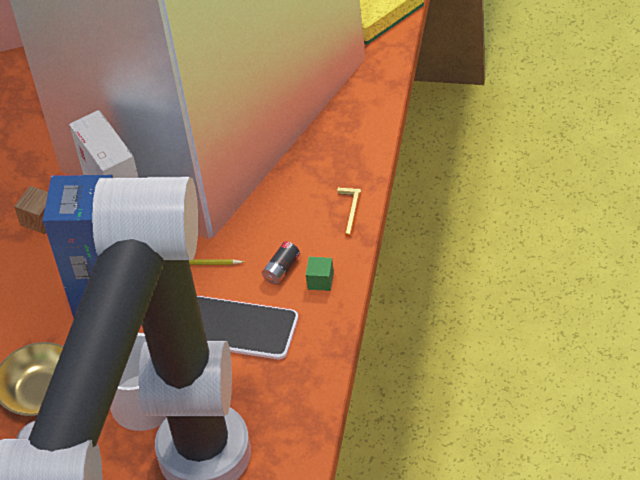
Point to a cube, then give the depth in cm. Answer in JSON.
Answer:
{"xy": [319, 273], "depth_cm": 224.6}

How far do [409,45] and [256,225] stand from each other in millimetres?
363

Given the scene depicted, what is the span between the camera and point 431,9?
3251 millimetres

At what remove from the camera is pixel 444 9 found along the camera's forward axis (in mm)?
3245

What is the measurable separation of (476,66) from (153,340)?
1552 mm

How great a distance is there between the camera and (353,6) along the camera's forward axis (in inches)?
95.23

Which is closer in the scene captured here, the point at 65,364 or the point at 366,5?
the point at 65,364

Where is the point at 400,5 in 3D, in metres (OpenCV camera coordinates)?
(0.109, -0.318, 2.526)

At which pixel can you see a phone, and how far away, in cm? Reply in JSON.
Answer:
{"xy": [249, 326], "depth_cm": 223.0}

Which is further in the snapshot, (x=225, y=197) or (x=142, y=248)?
(x=225, y=197)

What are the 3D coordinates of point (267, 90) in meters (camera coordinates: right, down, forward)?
(-0.065, -0.185, 2.305)

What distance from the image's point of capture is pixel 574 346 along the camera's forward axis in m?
2.991

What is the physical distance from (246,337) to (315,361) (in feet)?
0.293

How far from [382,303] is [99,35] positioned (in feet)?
3.493

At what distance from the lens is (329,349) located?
2208mm

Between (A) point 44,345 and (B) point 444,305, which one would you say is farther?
(B) point 444,305

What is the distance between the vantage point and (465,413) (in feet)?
9.608

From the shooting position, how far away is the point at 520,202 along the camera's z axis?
3192 millimetres

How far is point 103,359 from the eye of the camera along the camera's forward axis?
5.761ft
